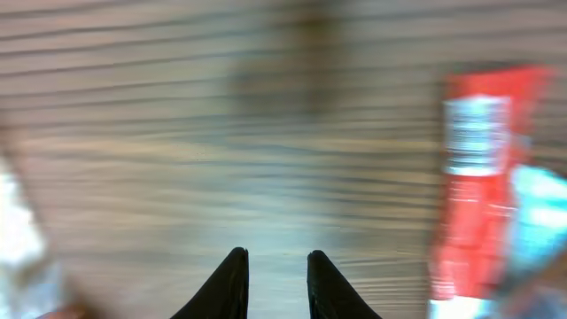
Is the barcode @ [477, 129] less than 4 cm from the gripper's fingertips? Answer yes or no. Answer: No.
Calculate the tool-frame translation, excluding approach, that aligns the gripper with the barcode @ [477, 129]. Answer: Right by 7.8 cm and up by 3.4 cm.
